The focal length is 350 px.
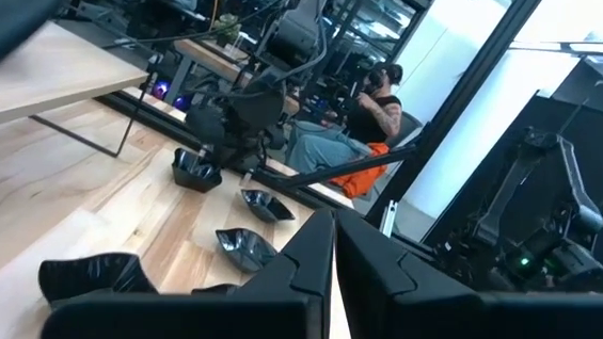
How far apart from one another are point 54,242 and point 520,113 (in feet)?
10.031

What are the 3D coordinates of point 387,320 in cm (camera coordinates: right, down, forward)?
(1.5, 2.7, 6.1)

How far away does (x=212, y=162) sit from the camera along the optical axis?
62.2 cm

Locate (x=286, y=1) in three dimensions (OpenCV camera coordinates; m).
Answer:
(-0.024, -0.268, 0.546)

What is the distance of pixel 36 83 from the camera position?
1.026 feet

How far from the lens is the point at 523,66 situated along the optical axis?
3376 millimetres

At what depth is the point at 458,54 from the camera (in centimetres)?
360.6

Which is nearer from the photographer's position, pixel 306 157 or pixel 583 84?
pixel 306 157

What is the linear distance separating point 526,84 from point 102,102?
375.5 centimetres

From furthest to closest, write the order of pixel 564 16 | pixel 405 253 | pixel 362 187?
pixel 564 16 > pixel 362 187 > pixel 405 253

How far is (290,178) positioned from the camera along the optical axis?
2.515ft

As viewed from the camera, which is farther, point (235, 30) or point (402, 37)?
point (402, 37)

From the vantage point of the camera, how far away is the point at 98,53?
46.9 cm

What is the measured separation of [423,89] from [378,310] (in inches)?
156.19

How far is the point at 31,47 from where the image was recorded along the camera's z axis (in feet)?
1.240

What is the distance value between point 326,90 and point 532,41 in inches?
83.44

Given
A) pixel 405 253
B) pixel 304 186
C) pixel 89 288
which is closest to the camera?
pixel 405 253

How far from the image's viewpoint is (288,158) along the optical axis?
2.467 metres

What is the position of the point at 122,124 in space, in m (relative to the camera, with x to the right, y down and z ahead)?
(-0.346, -0.088, 0.664)

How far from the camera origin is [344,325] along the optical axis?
485mm

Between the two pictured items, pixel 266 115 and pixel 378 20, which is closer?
pixel 266 115

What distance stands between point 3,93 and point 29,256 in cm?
15.7

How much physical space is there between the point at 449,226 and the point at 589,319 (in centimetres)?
296.5
